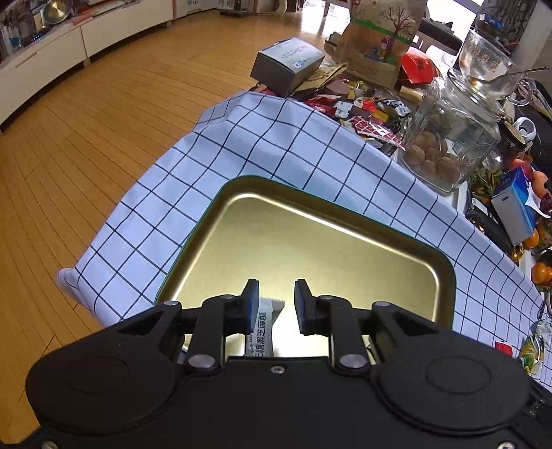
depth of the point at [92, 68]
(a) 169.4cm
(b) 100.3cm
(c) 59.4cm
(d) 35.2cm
b
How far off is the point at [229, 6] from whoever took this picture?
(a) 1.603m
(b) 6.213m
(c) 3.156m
a
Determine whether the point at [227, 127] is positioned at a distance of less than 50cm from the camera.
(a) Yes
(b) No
a
